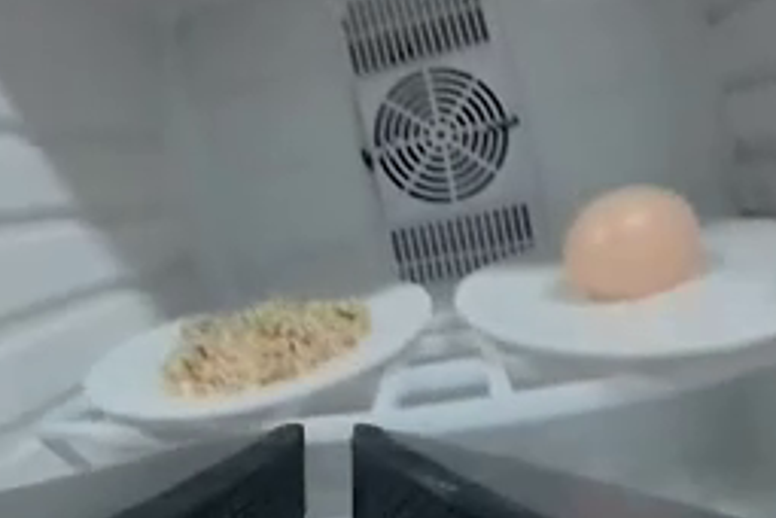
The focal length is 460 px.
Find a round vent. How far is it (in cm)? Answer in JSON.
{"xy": [439, 123], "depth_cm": 27.4}
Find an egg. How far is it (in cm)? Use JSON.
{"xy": [634, 242], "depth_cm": 15.1}
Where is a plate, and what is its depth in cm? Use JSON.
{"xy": [129, 388], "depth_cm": 15.8}
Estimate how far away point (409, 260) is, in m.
0.293
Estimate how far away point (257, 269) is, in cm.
31.6
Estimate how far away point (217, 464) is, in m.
0.084
